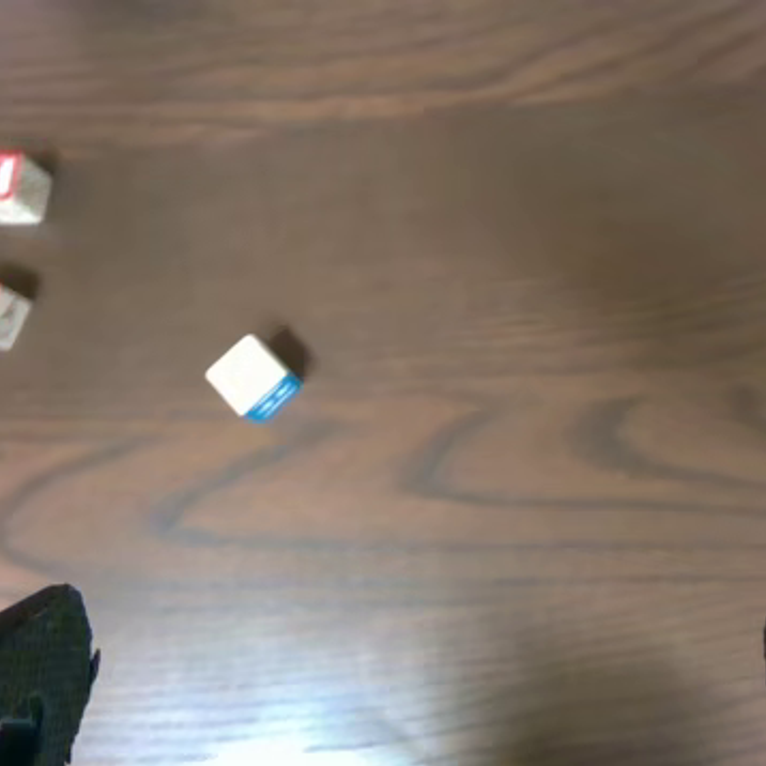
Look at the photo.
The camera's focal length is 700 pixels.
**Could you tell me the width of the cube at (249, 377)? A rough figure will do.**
Around 0.04m

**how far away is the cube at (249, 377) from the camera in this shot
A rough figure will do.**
Around 0.35m

